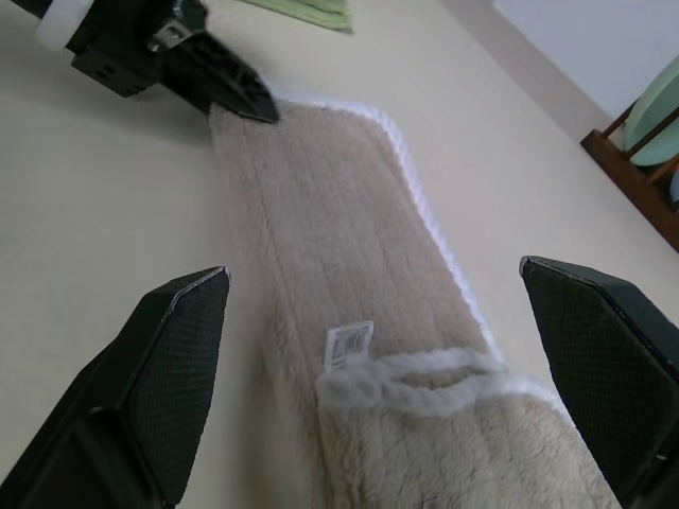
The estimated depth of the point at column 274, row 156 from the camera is 0.229 m.
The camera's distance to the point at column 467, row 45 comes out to 0.545 m.
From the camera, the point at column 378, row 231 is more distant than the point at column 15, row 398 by 0.096 m.
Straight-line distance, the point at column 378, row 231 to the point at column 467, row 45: 0.441 m.
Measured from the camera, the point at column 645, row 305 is 0.069 m away.
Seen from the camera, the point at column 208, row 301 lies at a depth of 0.089 m.
